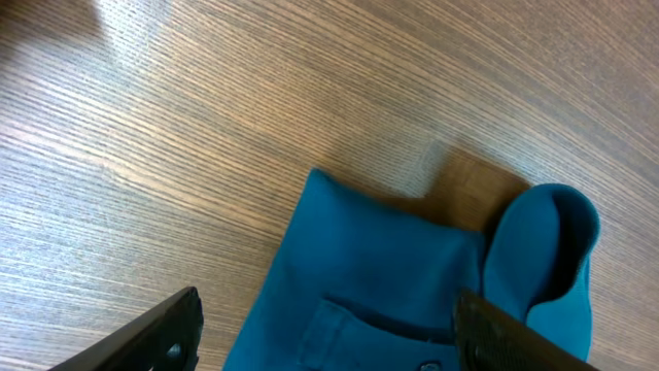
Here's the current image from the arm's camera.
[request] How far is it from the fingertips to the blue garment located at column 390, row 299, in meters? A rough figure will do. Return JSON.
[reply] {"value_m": 0.14}
